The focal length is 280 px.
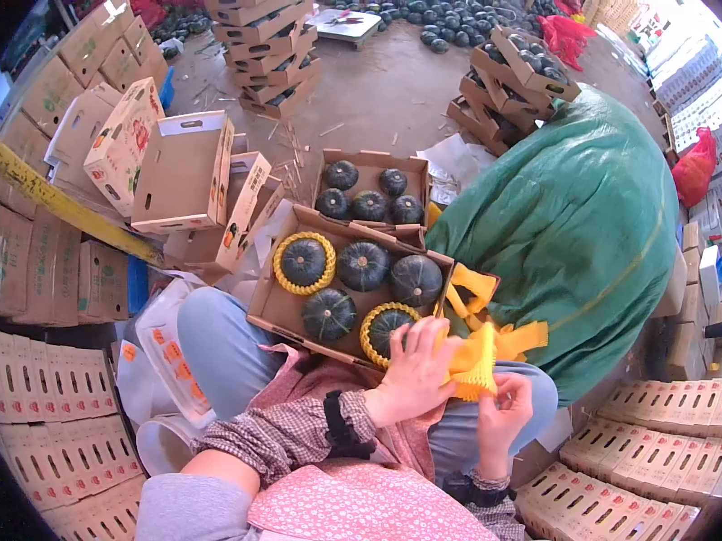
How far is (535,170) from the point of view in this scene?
0.543 meters

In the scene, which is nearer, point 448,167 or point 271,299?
point 271,299

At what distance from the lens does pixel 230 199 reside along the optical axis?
69.4 centimetres

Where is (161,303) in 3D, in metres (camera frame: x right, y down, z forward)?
(-0.560, 0.099, 0.624)

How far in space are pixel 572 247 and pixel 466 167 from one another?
0.456 meters

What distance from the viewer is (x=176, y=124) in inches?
22.93

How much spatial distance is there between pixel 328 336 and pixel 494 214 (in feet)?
1.673

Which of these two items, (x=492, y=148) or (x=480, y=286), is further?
(x=492, y=148)

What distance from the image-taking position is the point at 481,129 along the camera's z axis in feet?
2.899

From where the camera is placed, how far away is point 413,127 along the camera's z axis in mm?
933

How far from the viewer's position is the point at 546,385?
0.355 metres

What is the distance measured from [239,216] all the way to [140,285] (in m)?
0.508

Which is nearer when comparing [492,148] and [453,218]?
[453,218]

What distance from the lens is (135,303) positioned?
2.291ft

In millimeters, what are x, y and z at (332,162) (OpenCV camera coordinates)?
(-83, -306, 742)

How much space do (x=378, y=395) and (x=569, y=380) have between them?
61.8 cm

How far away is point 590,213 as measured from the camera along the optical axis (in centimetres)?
47.2

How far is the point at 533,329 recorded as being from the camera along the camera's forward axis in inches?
23.07

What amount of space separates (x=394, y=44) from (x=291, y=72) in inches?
26.13

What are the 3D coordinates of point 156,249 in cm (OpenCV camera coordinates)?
(-58.4, -5.0, 63.0)

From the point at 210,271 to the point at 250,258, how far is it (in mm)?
208
